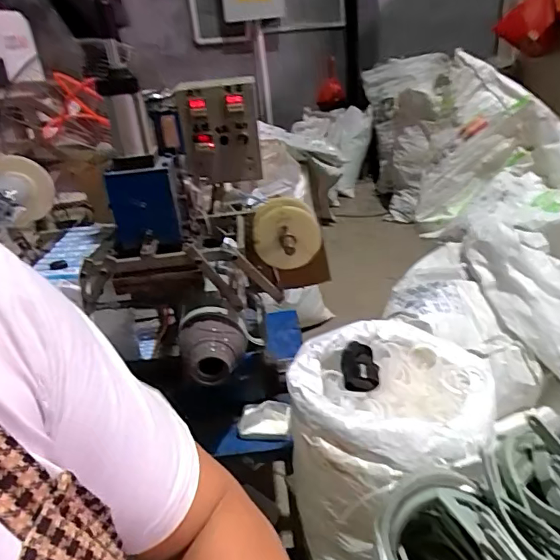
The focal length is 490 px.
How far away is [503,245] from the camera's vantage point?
1179mm

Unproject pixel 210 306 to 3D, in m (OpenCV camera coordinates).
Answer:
(-0.157, 0.060, 1.093)

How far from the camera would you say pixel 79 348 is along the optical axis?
0.922 ft

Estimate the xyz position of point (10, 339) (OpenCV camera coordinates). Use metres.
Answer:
(-0.133, 0.029, 0.241)

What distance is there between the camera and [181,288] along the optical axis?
42.47 inches

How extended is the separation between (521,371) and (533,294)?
182 millimetres

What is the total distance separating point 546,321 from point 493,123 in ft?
2.927

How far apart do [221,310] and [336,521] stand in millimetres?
487

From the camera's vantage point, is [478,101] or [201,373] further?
[478,101]

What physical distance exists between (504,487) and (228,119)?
973 millimetres

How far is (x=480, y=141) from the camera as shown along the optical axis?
1727 mm

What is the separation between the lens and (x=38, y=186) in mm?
982

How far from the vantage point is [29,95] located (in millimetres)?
2151

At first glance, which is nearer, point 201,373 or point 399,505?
point 399,505

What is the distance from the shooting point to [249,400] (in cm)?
122.4

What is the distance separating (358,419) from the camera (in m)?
0.820

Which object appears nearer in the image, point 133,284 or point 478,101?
point 133,284

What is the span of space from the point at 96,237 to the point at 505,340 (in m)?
0.968

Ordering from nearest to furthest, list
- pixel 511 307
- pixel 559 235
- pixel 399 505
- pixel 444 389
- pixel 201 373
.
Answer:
pixel 399 505
pixel 444 389
pixel 201 373
pixel 511 307
pixel 559 235

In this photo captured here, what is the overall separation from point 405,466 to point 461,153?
1.379m

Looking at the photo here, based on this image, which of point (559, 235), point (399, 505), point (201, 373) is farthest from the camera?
point (559, 235)

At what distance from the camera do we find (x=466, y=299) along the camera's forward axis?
121.9 centimetres

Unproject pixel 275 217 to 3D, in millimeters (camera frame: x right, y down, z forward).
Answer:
(-9, -127, 984)
